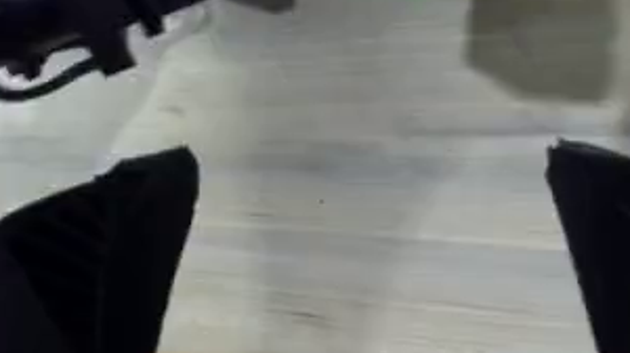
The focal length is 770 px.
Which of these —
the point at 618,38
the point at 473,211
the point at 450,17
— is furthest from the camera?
the point at 473,211

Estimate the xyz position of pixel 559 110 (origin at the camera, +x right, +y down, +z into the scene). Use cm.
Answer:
(11.0, -3.0, 33.8)

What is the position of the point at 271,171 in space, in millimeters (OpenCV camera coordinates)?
(-23, -3, 425)

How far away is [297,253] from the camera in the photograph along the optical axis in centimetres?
43.8

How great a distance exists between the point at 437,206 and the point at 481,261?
0.04m

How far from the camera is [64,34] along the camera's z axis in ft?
1.02

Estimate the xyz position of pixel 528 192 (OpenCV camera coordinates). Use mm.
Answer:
(101, 7, 359)

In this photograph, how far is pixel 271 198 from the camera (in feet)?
1.42

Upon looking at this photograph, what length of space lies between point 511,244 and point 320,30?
5.58 inches

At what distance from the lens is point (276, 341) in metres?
0.47

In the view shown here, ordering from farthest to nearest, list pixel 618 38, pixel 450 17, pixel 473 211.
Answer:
pixel 473 211 > pixel 450 17 > pixel 618 38

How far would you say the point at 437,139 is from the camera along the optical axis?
371mm

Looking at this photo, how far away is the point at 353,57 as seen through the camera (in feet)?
1.23

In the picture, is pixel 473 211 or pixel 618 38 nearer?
pixel 618 38

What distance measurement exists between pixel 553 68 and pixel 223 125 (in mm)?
185

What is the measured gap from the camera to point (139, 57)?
43.9 centimetres

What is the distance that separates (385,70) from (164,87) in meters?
0.14

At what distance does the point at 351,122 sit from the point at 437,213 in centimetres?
6.3

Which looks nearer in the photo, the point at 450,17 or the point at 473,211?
the point at 450,17

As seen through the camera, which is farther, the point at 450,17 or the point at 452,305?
the point at 452,305

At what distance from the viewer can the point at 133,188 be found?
0.17 metres

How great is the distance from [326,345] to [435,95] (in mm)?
170

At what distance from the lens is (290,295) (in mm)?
451
